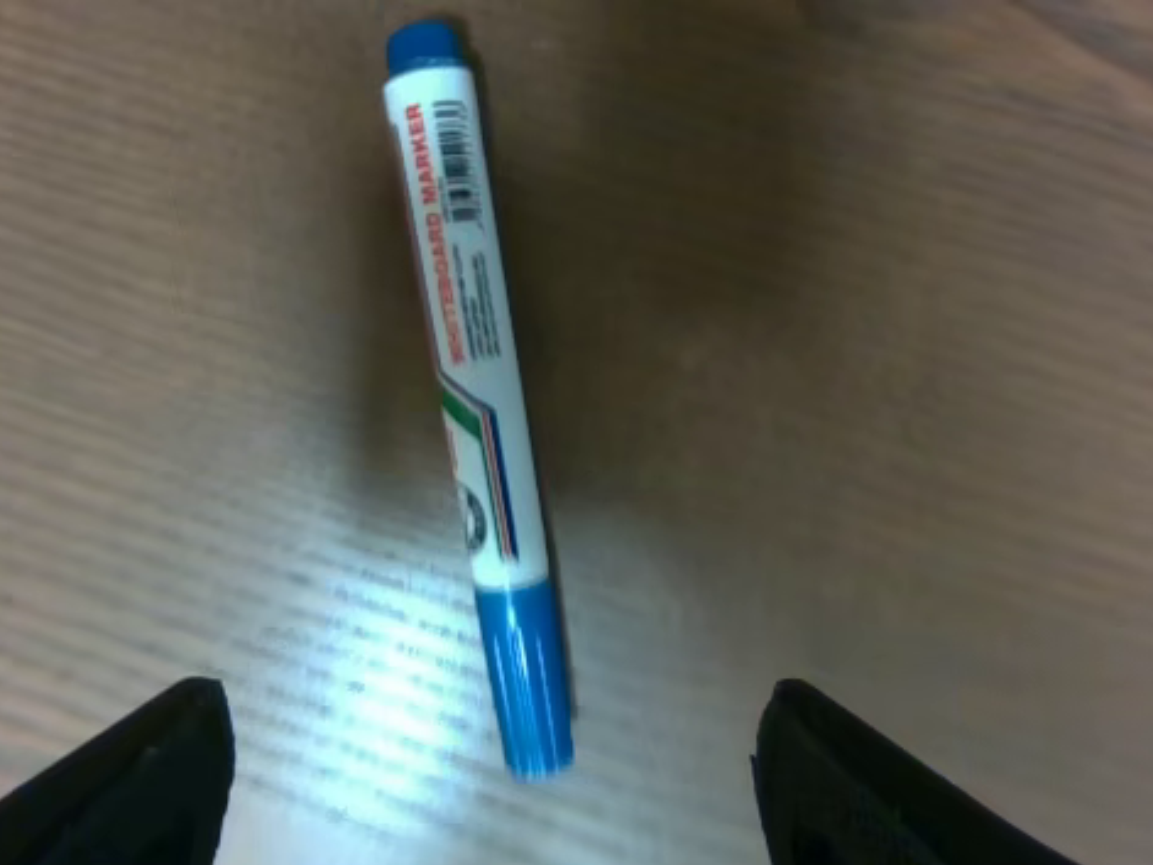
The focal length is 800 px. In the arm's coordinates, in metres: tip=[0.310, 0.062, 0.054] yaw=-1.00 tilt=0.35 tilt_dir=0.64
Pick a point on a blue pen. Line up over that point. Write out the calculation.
Blue pen: at (429, 89)
Going straight down, the gripper lands at: (490, 594)
Error right in the picture ≈ -0.012 m
Error up in the picture ≈ 0.089 m
Picture right, in the arm's axes = (cos(yaw), sin(yaw)) = (cos(-1.00), sin(-1.00)) = (0.540, -0.841)
Picture up, in the arm's axes = (-sin(yaw), cos(yaw)) = (0.841, 0.540)
Move = error right × picture right + error up × picture up = -0.012 × (0.540, -0.841) + 0.089 × (0.841, 0.540) = (0.068, 0.058) m
New position = tip + move = (0.310, 0.062) + (0.068, 0.058) = (0.378, 0.120) m
Length of the move = √(0.068² + 0.058²) = 0.089 m
Lined up before moving (within 0.02 m)? 0.089 ≥ 0.02, so no
